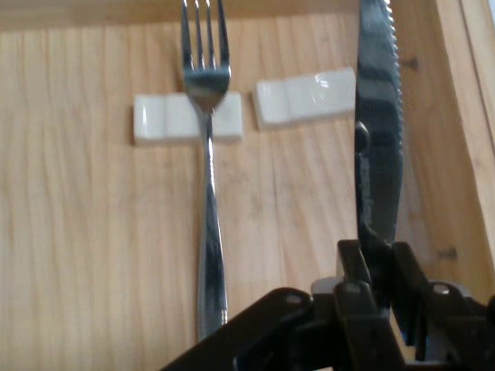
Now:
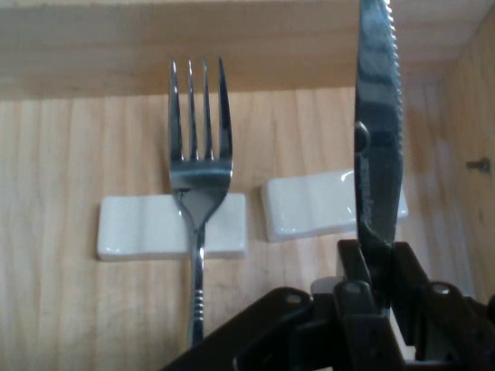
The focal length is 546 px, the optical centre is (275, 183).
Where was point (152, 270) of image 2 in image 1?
[173, 152]
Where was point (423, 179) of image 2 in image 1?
hidden
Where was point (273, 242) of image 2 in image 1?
[262, 131]
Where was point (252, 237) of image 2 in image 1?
[247, 126]
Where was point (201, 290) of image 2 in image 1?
[210, 165]
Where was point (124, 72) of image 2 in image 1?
[145, 3]
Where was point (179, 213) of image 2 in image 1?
[192, 107]
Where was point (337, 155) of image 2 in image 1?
[309, 66]
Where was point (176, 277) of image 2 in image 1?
[191, 156]
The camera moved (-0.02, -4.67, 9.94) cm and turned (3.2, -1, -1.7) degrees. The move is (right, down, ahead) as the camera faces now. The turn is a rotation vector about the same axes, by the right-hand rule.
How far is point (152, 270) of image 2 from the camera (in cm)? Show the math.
Same point in image 1: (173, 152)
Lens distortion: small
With the camera's turn undone = (173, 152) rotated by (-3.2, 1, 1.7) degrees = (184, 180)
Disparity in y = 180 - 270 = -90 px
Pixels from centre = 180 - 183 = -3 px
Depth = (focal length * move down - pixels from centre * move ahead) / disparity = (546 * (-4.67) - (-3) * 9.94) / (-90) = (-2549.82 - (-29.82)) / (-90) = -2520 / (-90) = 28.0 cm
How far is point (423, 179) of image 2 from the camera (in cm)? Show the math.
Same point in image 1: hidden, so can't triangulate
Depth by eye: about 30.6 cm
